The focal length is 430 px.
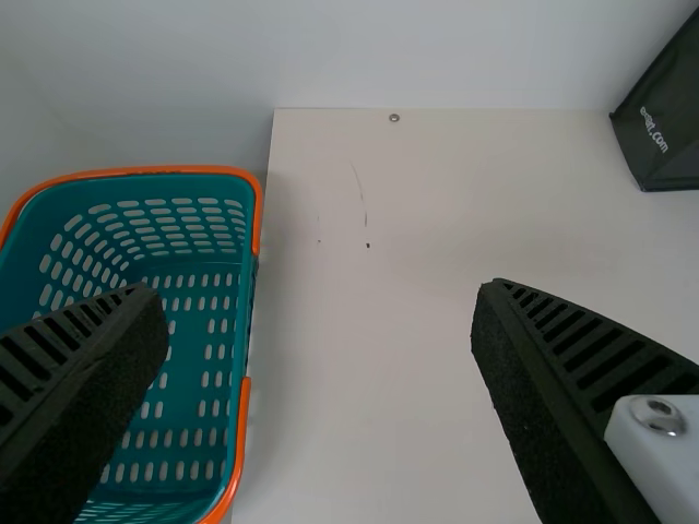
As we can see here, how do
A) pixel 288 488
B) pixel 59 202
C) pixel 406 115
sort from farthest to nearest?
1. pixel 406 115
2. pixel 59 202
3. pixel 288 488

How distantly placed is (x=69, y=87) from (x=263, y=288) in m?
0.416

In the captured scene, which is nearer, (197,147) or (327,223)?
(327,223)

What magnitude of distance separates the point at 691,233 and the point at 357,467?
1.622ft

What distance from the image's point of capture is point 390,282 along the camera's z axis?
501 millimetres

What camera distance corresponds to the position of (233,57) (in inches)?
21.79

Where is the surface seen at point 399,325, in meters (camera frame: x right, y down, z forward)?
(0.056, 0.079, 0.477)

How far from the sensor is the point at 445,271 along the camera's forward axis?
0.507m

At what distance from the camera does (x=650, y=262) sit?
51.0 centimetres

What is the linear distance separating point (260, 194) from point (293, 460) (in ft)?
0.932

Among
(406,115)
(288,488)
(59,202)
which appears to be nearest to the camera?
(288,488)

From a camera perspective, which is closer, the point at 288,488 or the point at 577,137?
the point at 288,488

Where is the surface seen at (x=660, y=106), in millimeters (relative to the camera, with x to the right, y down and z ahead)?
(383, -184, 520)

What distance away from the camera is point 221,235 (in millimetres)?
630

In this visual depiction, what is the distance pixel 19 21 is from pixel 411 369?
2.030 feet

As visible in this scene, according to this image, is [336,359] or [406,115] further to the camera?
[406,115]

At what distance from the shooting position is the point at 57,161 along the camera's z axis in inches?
25.53

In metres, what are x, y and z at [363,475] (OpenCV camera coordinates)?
(0.013, 0.213, 0.409)

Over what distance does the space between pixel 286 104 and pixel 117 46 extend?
0.226m

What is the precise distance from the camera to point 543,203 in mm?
550

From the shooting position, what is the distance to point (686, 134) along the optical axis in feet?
1.573

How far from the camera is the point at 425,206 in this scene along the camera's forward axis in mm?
548

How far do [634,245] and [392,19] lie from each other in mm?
404
